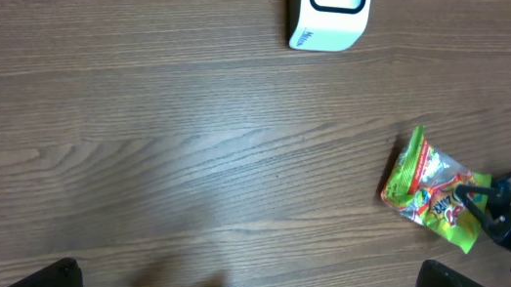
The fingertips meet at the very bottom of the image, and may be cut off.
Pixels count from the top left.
Is the separation between the colorful candy bag at <429, 174> and the tool tip below 1000 mm? Answer: Yes
